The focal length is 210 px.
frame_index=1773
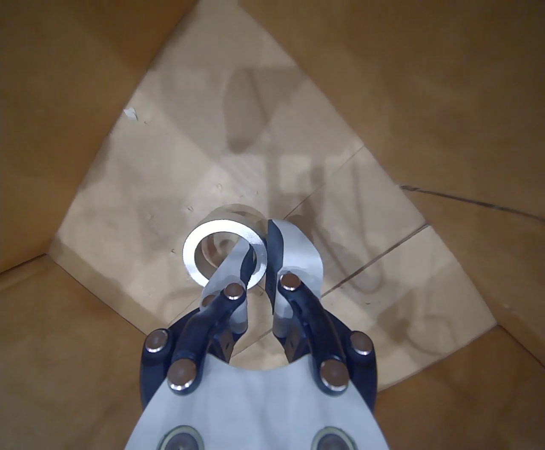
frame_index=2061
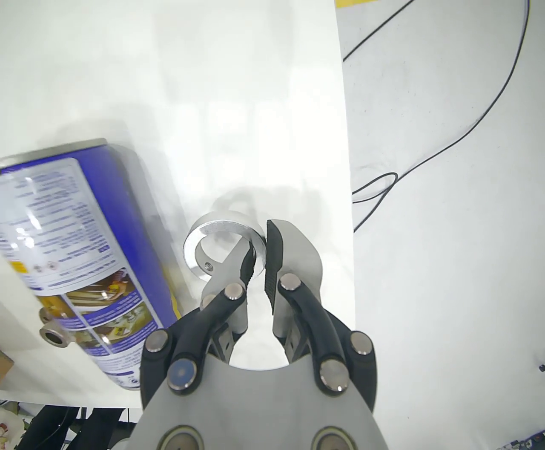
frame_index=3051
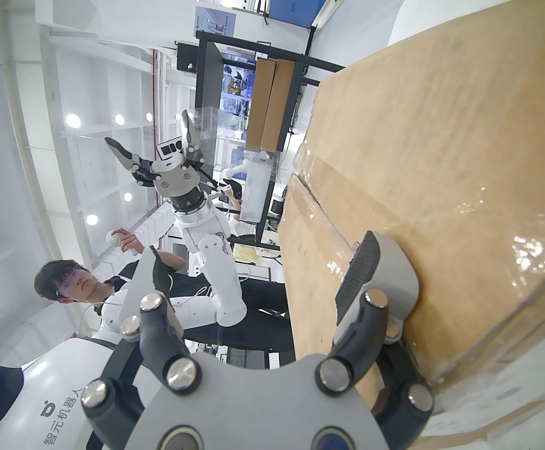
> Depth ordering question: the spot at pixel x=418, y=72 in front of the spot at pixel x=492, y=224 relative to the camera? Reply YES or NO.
NO
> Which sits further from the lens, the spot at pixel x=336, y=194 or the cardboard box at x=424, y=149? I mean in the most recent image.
the spot at pixel x=336, y=194
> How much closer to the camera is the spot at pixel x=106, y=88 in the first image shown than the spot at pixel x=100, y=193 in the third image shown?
3344 mm
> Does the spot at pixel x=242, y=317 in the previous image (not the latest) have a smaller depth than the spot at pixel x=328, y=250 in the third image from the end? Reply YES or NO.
YES
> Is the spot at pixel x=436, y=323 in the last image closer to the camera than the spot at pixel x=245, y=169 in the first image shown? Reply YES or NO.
YES
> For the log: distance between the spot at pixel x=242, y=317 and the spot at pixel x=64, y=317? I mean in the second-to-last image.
95 mm
